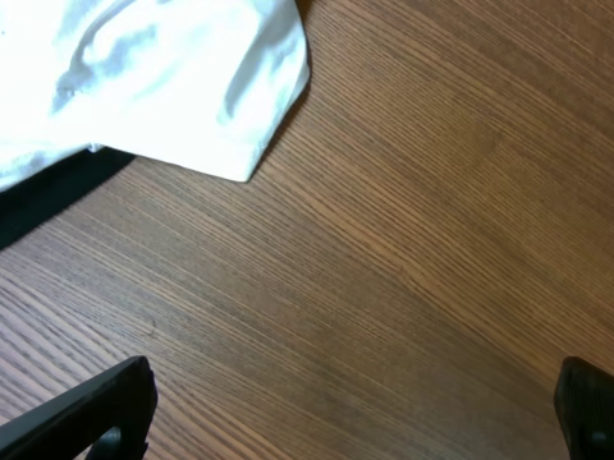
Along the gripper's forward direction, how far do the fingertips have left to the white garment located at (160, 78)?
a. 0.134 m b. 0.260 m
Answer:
a.
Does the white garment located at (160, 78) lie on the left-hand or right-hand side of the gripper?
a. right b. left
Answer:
b.
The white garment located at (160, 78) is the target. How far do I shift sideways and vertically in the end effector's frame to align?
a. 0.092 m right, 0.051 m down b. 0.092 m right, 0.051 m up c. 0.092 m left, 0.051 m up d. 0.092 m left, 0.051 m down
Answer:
c.
